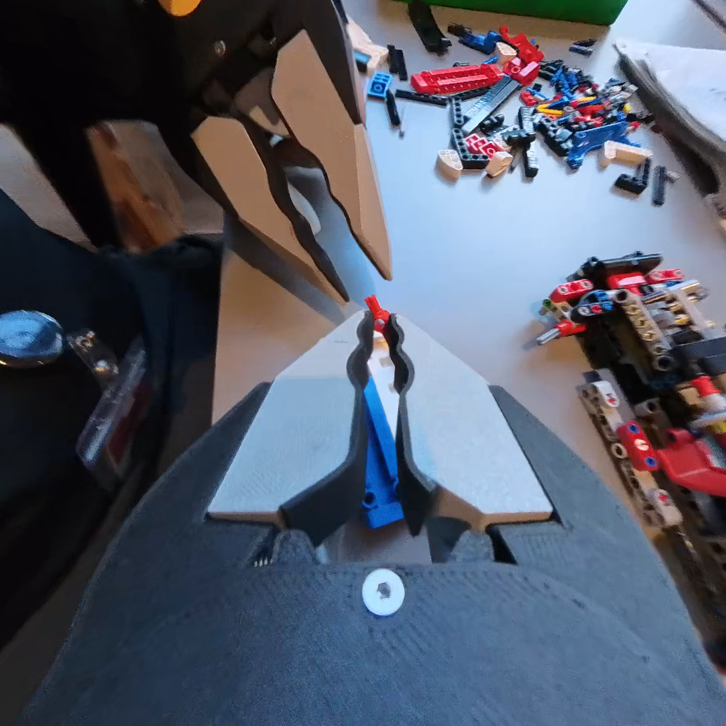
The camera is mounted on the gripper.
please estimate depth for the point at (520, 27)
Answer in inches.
14.7 inches.
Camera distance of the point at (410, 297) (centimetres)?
22.0 centimetres.
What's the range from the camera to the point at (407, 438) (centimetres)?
8.0 centimetres.
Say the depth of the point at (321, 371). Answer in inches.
4.0 inches.
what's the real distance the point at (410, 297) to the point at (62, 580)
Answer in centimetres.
25.2 centimetres.
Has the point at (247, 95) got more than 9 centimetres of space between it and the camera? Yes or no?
Yes.
